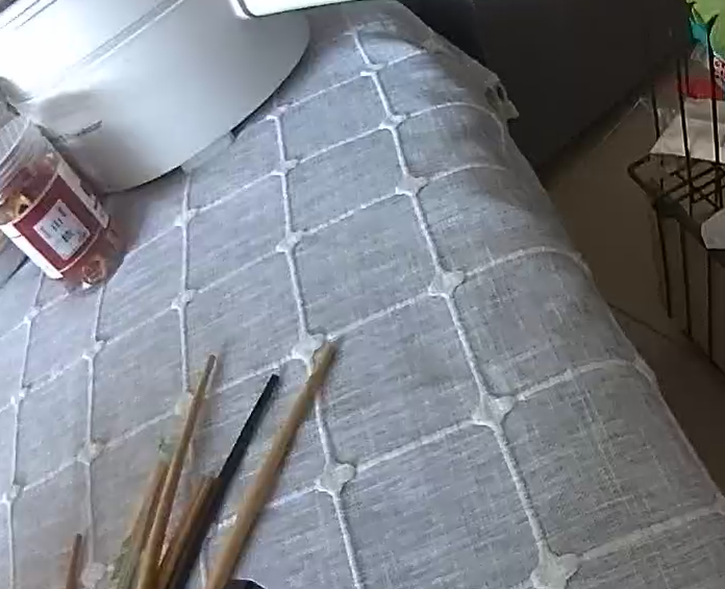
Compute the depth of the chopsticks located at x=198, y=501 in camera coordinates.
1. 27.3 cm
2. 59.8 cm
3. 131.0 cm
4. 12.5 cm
1. 27.3 cm
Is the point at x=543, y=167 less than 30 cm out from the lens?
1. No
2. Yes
1. No
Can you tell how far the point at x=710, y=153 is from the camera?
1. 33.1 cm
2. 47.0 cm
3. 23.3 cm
1. 33.1 cm
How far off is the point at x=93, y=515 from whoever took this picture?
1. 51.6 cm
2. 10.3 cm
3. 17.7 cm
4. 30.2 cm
4. 30.2 cm
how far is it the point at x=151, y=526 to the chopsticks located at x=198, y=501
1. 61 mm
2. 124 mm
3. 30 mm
3. 30 mm
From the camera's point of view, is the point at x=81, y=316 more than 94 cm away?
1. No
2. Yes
1. No
